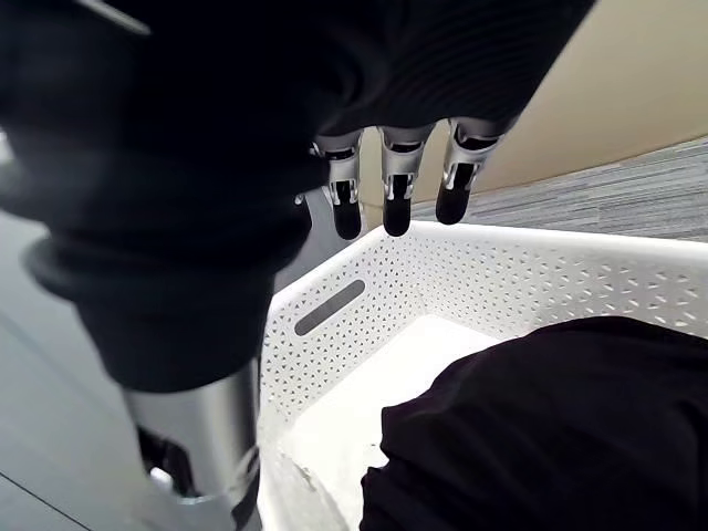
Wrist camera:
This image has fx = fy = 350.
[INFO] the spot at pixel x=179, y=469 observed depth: 3.3 inches
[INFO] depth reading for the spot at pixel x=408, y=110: 3.1 inches
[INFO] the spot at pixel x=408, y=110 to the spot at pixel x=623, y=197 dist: 16.7 inches
